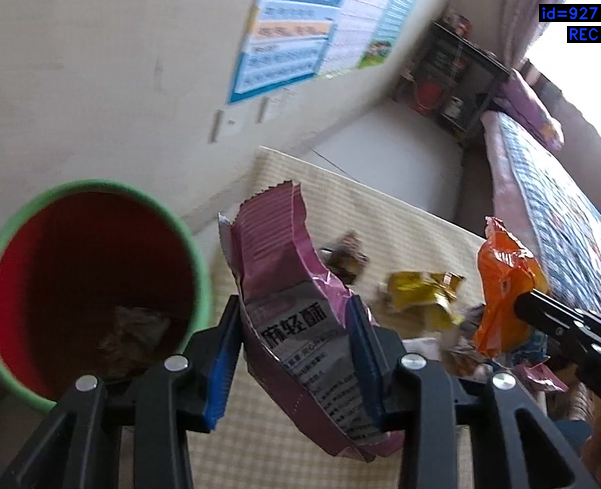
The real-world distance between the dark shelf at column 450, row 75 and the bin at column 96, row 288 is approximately 255.2 centimeters.
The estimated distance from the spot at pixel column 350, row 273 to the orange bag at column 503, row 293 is 19.1 centimeters.
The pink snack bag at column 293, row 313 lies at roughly 10.1 centimeters from the camera.
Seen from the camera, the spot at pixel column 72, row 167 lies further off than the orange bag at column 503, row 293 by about 19.3 centimeters.
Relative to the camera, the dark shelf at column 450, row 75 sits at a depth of 195.6 centimeters.
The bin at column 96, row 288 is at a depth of 38.2 centimeters.
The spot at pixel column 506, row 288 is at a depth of 16.6 centimeters.
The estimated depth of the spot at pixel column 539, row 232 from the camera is 60.5 centimeters.
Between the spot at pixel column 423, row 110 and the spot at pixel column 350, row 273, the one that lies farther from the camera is the spot at pixel column 423, row 110.
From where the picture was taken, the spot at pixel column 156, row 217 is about 30.0 centimeters away.
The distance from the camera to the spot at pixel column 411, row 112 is 212.6 centimeters.
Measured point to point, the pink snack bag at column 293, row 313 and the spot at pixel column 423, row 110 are 246.4 centimeters apart.
